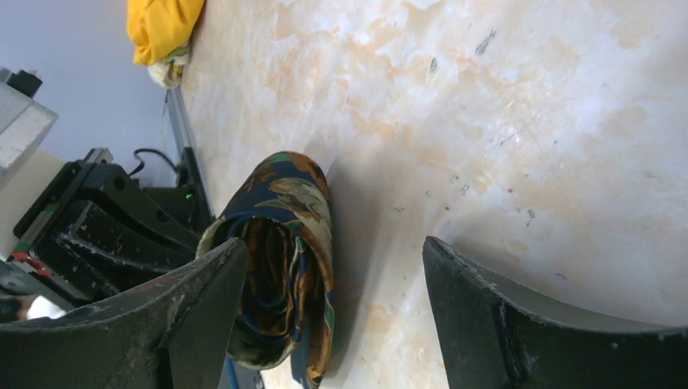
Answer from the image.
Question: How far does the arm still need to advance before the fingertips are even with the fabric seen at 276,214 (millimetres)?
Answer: 18

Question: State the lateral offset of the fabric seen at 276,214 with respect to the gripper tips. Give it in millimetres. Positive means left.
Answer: +27

